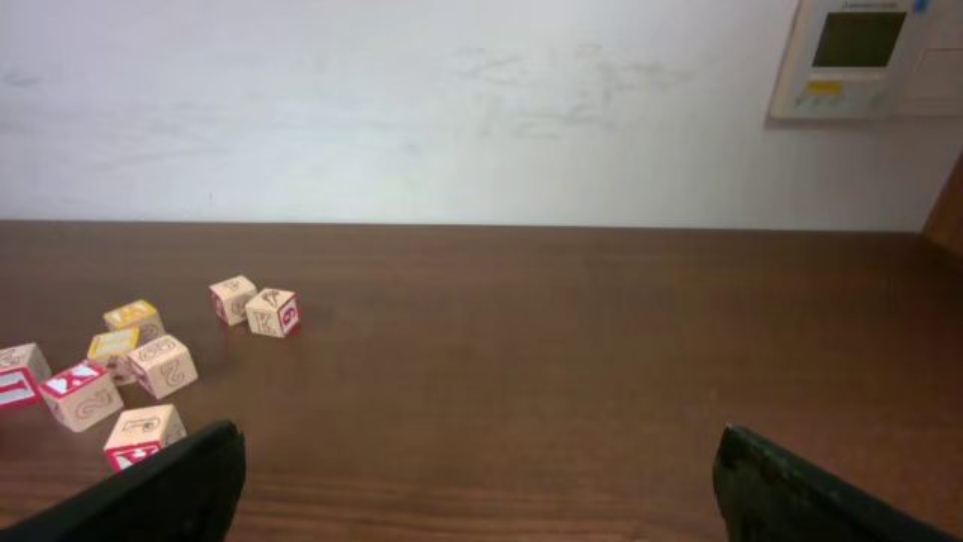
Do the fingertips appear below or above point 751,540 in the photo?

The fingertips appear above point 751,540 in the photo.

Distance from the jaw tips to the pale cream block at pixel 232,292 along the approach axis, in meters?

Roughly 0.306 m.

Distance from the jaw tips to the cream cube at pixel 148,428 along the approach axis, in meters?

Roughly 0.148 m.

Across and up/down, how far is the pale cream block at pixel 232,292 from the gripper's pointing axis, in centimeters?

It's 21.7 cm to the left and 12.5 cm down in the gripper's frame.

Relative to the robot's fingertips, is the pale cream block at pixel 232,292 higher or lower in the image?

In the image, the pale cream block at pixel 232,292 appears higher than the robot's fingertips.

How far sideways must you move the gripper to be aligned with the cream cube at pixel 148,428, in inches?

Approximately 7.7 in to the left.

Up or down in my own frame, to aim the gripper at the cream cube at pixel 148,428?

To aim directly at the cream cube at pixel 148,428, the end effector must shift, in its own frame, down.

